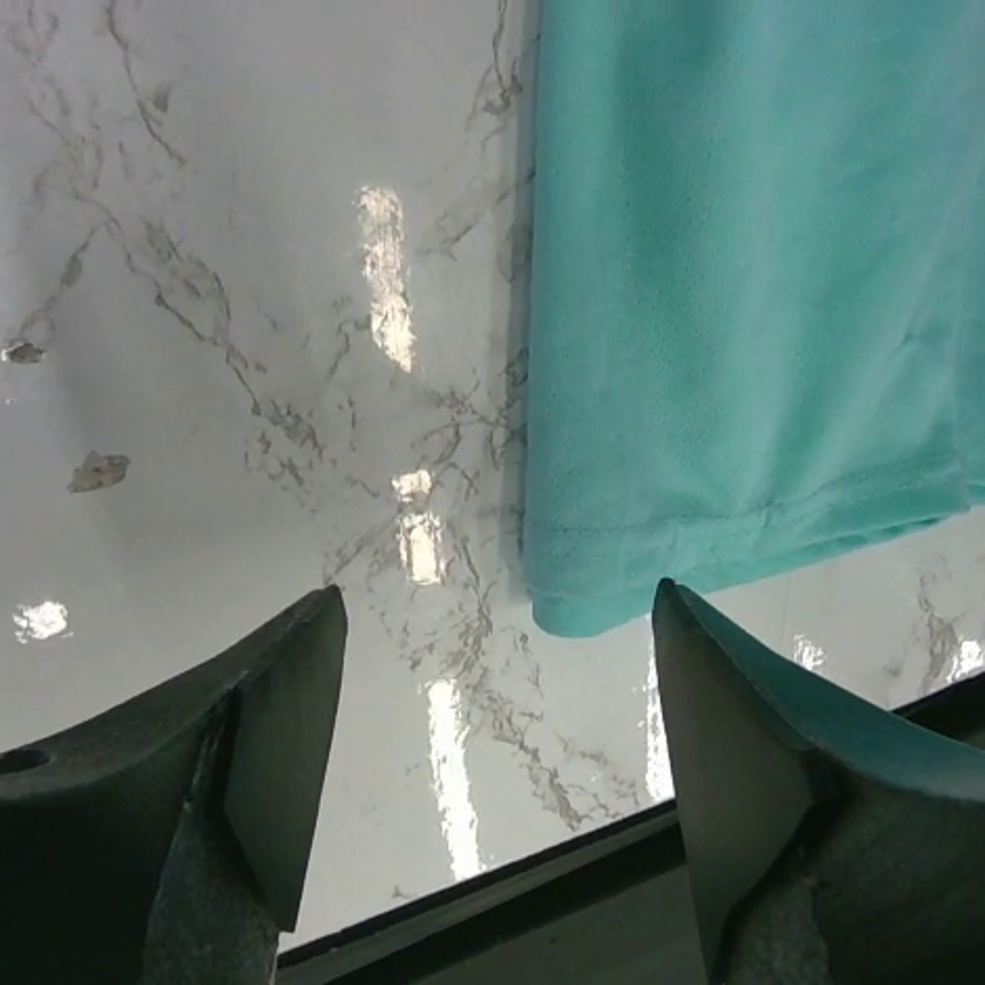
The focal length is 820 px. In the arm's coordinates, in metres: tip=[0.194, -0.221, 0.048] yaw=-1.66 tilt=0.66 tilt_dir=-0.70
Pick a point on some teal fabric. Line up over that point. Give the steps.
Teal fabric: at (839, 231)
Spot straight below the gripper: (424, 532)
Offset right in the picture ~ 0.100 m
Offset up in the picture ~ 0.063 m
Picture right, in the arm's axes = (cos(yaw), sin(yaw)) = (cos(-1.66), sin(-1.66)) = (-0.089, -0.996)
Picture up, in the arm's axes = (-sin(yaw), cos(yaw)) = (0.996, -0.089)
Move = offset right * picture right + offset up * picture up = 0.100 * (-0.089, -0.996) + 0.063 * (0.996, -0.089) = (0.054, -0.105) m
Goal = tip + move = (0.194, -0.221) + (0.054, -0.105) = (0.248, -0.326) m
Distance to move = sqrt(0.054**2 + (-0.105)**2) = 0.118 m
Lined up before moving (within 0.02 m)? 0.118 >= 0.02, so no
